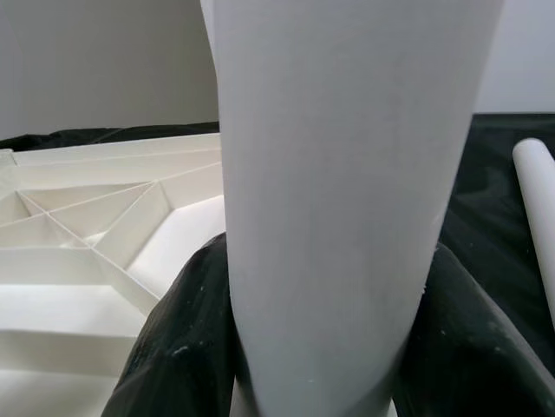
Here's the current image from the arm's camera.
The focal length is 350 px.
**Question:** How much distance separates the camera from the spot at (251,380), in mm?
**Answer:** 64

**Question:** Please report the distance between the lens and the spot at (365,211). Give it in mm.
**Answer:** 52

**Question:** Camera distance of the spot at (259,234), in mm?
**Answer:** 56

**Question:** Measure the straight-line distance from the spot at (259,234) to the spot at (365,211). Give it in mm.
**Answer:** 17

**Question:** What depth would a depth sensor at the camera report for the spot at (258,332), in mm?
**Answer:** 61

